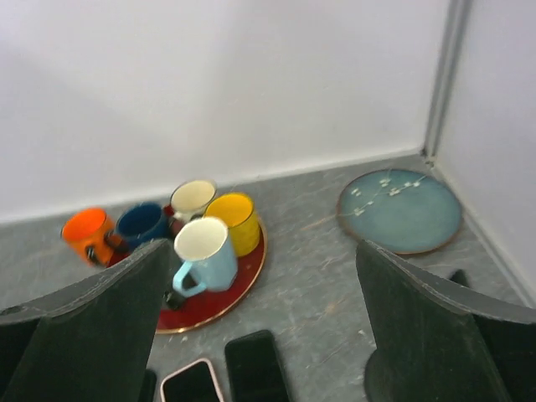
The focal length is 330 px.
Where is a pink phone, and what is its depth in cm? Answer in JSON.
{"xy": [194, 383], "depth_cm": 44.4}
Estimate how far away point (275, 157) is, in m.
0.756
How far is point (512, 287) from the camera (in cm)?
47.6
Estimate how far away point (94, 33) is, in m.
0.559
